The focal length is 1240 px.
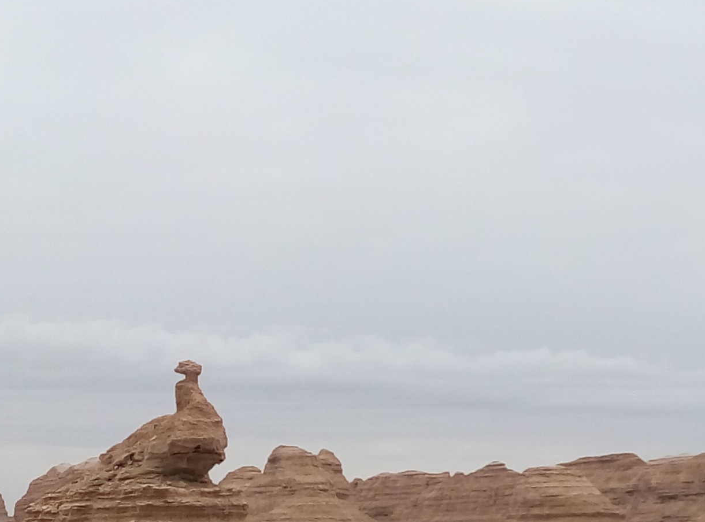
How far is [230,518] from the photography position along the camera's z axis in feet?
78.3

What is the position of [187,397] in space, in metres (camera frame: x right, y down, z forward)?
(-3.16, 2.62, 23.88)

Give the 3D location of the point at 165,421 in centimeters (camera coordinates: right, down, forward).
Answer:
(-357, 306, 2377)

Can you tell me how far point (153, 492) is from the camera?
74.9 feet

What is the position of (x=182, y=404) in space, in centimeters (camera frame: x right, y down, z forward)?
(-325, 277, 2389)

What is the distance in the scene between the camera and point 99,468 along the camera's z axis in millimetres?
24048

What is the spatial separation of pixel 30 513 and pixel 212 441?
4455 mm

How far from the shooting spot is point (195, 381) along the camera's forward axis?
24225 mm

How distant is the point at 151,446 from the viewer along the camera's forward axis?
77.1 ft

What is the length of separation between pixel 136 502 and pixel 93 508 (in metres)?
0.84

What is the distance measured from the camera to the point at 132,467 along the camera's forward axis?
23.5m

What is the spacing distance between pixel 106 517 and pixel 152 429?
195 centimetres

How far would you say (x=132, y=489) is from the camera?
899 inches

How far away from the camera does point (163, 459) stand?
2336 cm

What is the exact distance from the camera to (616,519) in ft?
200
